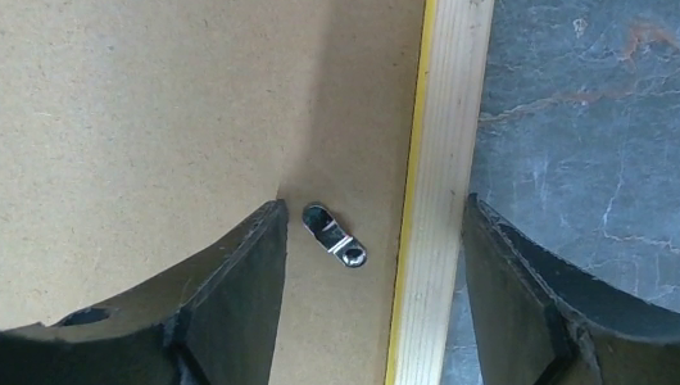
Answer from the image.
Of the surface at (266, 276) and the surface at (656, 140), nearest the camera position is the surface at (266, 276).
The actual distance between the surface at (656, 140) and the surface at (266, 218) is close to 12.0 cm.
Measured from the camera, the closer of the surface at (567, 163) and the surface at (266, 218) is the surface at (266, 218).
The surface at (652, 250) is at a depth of 17.6 cm.
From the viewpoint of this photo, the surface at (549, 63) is 15.2 cm away.
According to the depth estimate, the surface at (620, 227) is 17.3 cm from the camera.
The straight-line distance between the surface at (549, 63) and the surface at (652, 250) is 7.4 cm.
